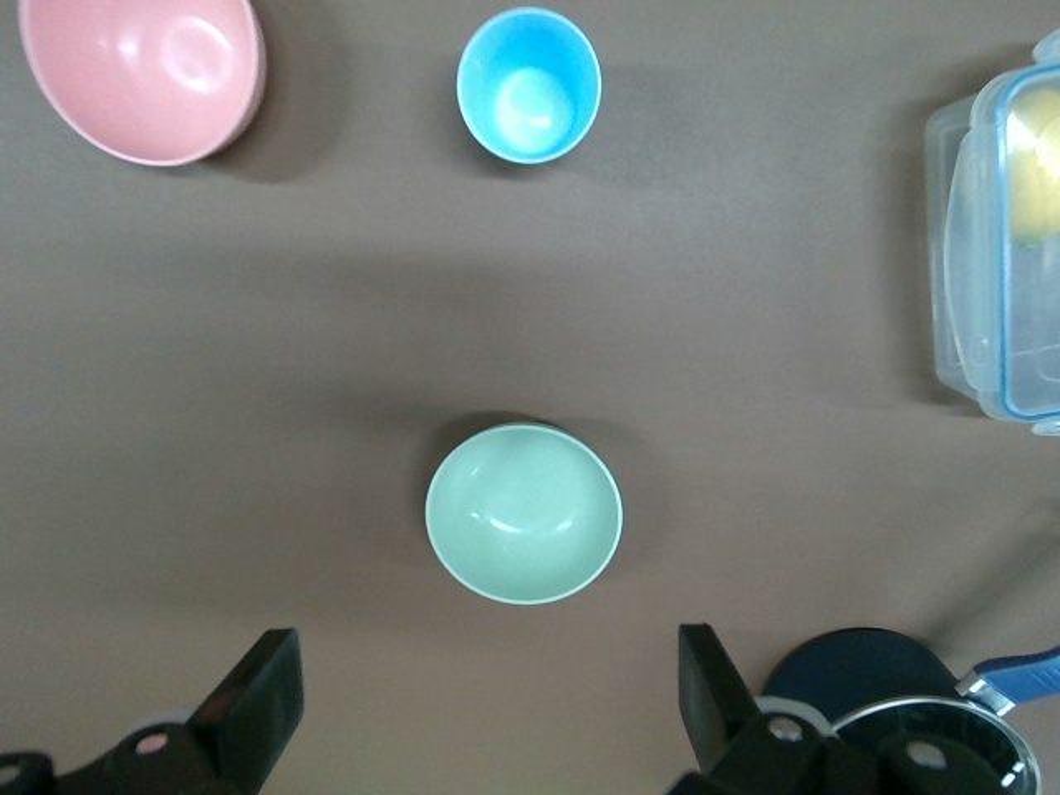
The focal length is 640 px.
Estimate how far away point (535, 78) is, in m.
0.40
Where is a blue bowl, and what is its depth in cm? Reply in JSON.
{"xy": [527, 75], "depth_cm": 40.3}
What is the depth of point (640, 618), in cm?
51.8
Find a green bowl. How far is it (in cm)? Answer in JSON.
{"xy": [524, 504], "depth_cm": 48.5}
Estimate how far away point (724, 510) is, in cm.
48.8
